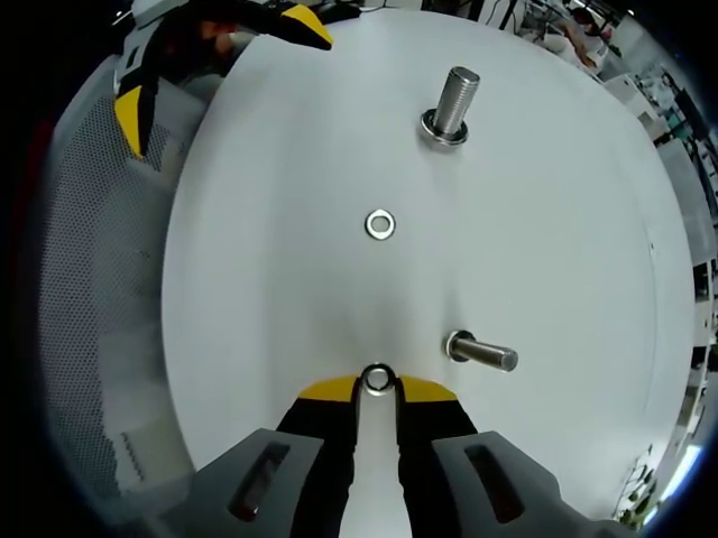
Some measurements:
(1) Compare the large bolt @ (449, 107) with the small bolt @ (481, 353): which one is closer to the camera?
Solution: The small bolt is the nearer one.
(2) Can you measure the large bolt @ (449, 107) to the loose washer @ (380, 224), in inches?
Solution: Somewhere around 3.6 in.
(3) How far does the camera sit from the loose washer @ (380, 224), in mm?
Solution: It's about 145 mm away.
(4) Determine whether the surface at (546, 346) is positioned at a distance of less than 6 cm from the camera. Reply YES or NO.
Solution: NO
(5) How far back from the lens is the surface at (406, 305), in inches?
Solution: It's 5.4 in away.
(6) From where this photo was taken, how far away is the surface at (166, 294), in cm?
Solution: Depth: 13.8 cm.
